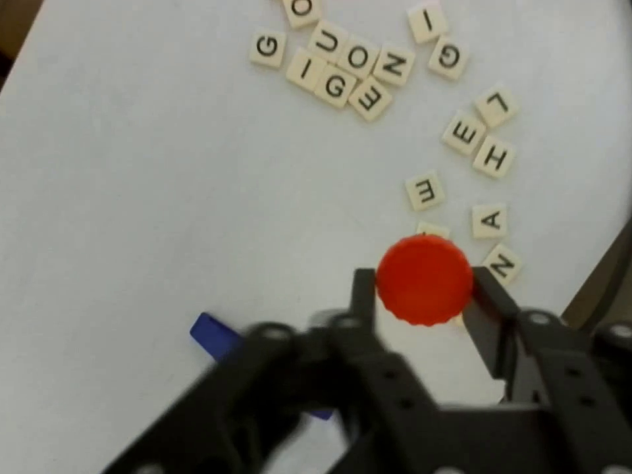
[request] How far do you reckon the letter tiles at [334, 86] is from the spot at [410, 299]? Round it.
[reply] 16cm
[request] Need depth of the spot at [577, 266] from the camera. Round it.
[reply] 27cm
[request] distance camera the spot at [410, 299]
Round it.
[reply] 16cm
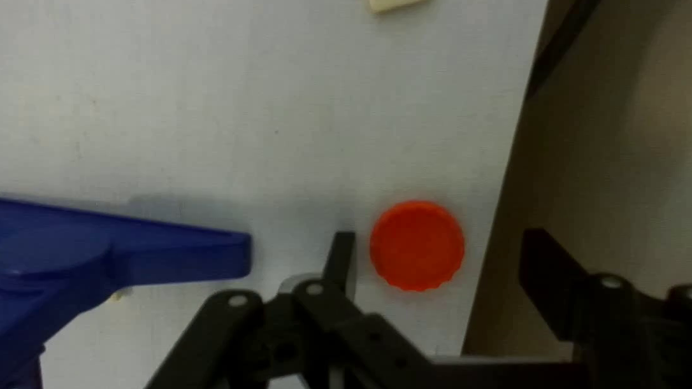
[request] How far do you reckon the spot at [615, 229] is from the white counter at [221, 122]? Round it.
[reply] 17cm
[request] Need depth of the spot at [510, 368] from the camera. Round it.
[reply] 9cm
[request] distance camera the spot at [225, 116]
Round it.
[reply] 15cm
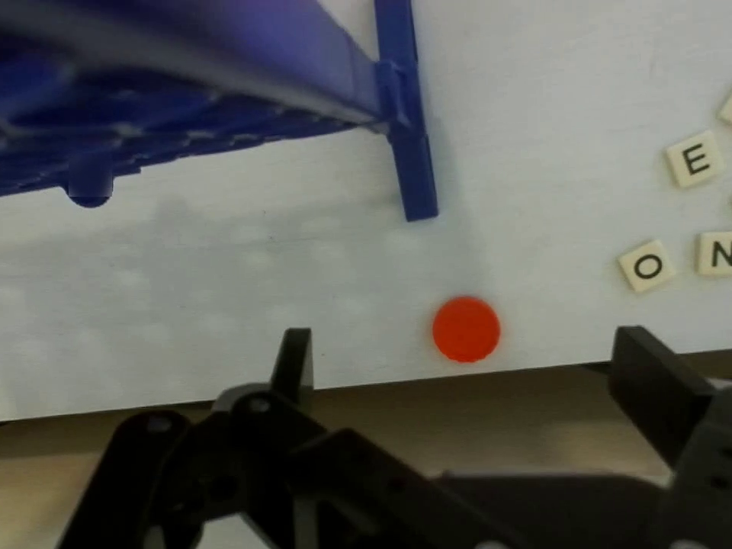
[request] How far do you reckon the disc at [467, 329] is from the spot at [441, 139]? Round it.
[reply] 9cm
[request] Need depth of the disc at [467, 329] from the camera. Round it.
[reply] 27cm
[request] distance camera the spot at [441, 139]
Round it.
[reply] 25cm
